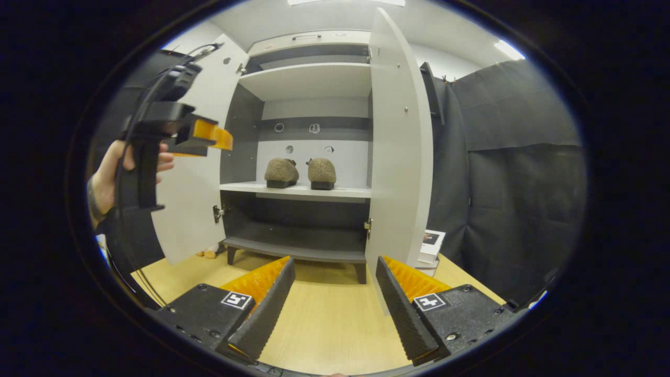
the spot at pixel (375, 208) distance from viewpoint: 352 mm
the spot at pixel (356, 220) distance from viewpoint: 647 mm
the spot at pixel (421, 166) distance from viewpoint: 153 mm
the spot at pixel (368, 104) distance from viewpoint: 582 mm
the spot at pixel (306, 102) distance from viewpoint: 626 mm
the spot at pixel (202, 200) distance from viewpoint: 347 mm
